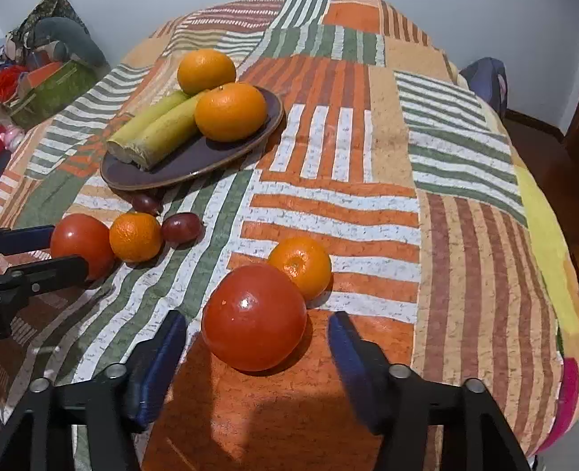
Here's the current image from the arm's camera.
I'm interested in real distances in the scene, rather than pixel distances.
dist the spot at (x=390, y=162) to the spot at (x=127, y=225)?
7.9 inches
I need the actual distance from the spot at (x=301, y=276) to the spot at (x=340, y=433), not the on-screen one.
3.0 inches
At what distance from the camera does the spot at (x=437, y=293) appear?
5.7 inches
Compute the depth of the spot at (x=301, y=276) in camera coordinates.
5.3 inches
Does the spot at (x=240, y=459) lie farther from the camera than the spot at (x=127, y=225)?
no
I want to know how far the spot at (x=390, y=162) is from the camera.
8.3 inches
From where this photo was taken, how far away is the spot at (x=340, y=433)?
3.8 inches
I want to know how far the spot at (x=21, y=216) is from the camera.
8.0 inches
